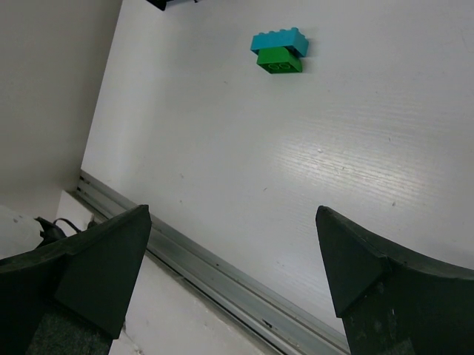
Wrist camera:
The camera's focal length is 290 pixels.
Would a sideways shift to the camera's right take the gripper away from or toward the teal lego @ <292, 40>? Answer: toward
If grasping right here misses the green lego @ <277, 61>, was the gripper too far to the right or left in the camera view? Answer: left
